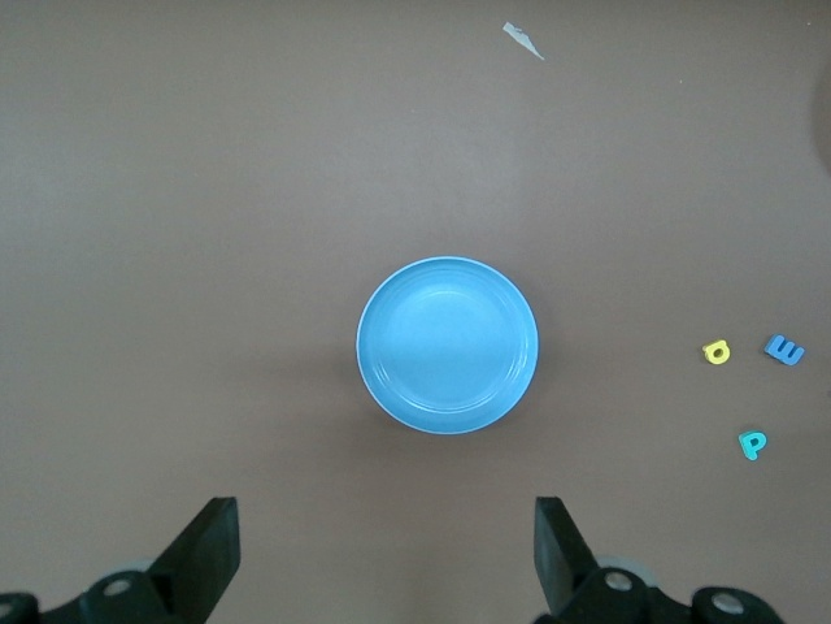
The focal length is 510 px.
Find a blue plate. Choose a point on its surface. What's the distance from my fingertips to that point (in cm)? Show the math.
Where the fingertips would meet: pixel (388, 508), depth ≈ 16.4 cm
Blue plate: pixel (448, 341), depth ≈ 56.5 cm
Ahead = object depth - fingertip depth = 56.5 - 16.4 = 40.1 cm
Right of the fingertips ≈ 4.3 cm
Down from the fingertips ≈ -3.6 cm
Total distance = √(ahead² + right² + down²) = √(40.1² + 4.3² + (-3.6)²) = 40.5 cm
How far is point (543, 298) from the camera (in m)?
0.564
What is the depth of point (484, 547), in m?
0.605
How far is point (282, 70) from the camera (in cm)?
53.7
